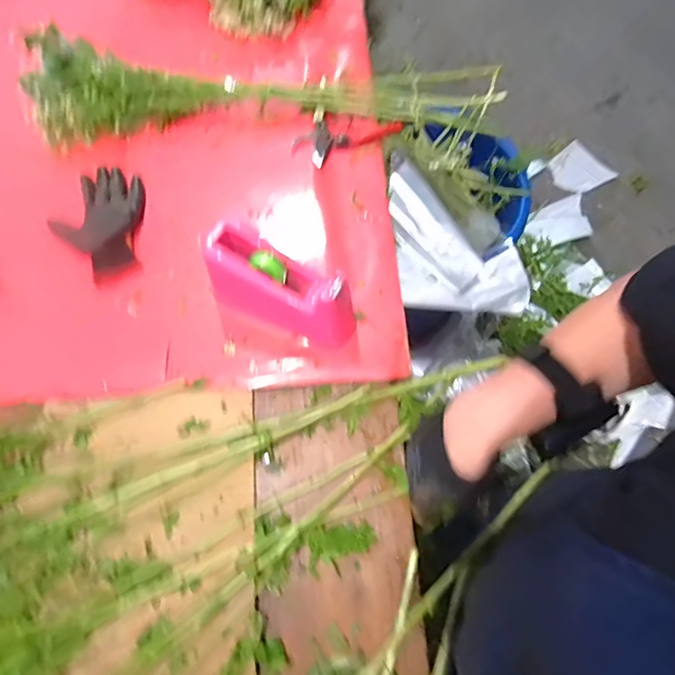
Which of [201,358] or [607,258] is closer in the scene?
[201,358]

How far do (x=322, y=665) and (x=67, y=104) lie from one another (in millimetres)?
872

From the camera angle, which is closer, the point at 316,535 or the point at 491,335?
the point at 316,535

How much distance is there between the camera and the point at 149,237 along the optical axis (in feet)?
2.210

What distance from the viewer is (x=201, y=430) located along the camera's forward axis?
1.852ft

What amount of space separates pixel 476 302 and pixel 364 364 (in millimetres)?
440

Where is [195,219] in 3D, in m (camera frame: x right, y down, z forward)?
(-0.222, -0.185, 0.699)

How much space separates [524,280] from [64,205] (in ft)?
2.790

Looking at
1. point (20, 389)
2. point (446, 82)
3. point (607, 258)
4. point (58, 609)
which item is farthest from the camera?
point (607, 258)

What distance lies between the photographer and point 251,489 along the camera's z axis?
54.5 centimetres

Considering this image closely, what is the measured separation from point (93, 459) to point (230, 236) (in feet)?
1.068

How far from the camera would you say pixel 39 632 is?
0.446m

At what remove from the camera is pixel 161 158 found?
0.739m

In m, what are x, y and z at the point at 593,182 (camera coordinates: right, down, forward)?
(1.034, -0.627, 1.802)

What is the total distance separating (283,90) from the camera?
767mm

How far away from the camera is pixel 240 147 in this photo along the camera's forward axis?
0.757 m

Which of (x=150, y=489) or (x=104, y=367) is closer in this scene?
(x=150, y=489)

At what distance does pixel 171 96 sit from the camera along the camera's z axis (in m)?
0.760

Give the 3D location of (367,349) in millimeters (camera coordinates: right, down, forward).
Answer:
(42, 17, 613)

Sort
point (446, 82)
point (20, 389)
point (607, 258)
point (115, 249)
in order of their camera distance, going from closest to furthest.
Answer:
1. point (20, 389)
2. point (115, 249)
3. point (446, 82)
4. point (607, 258)

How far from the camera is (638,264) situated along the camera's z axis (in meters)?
1.541

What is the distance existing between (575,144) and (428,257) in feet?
4.304

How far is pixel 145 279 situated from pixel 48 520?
0.332m
